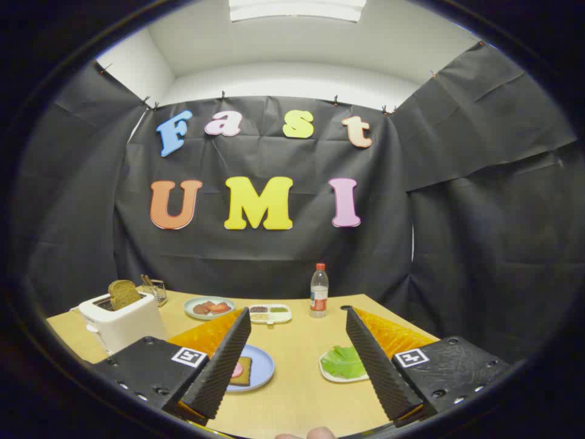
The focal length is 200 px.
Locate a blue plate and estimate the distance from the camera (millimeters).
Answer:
(263, 367), 301 millimeters

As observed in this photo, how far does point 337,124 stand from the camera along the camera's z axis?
1.10m

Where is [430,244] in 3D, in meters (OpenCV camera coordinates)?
(0.740, 0.154, 0.858)

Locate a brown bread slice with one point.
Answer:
[124, 294]

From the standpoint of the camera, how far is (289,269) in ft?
3.21

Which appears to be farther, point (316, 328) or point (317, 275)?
point (317, 275)

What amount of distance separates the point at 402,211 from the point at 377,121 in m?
0.74

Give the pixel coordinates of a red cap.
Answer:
(320, 267)

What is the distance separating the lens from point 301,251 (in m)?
1.00

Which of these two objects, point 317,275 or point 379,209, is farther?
point 379,209

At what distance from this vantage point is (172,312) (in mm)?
561

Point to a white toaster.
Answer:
(121,322)

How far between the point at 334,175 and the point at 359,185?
153 mm

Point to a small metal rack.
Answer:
(155, 289)

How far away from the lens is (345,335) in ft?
1.55

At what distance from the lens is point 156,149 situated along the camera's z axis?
3.117ft

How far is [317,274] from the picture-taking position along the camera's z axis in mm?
653

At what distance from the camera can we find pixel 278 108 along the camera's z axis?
1084mm

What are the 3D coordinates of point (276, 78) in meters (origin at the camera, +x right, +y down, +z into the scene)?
(-0.149, -1.248, 1.116)

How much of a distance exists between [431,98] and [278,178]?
1075mm

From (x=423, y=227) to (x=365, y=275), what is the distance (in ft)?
1.51

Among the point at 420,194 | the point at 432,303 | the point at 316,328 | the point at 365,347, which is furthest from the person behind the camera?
the point at 420,194

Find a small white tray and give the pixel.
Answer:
(331, 377)
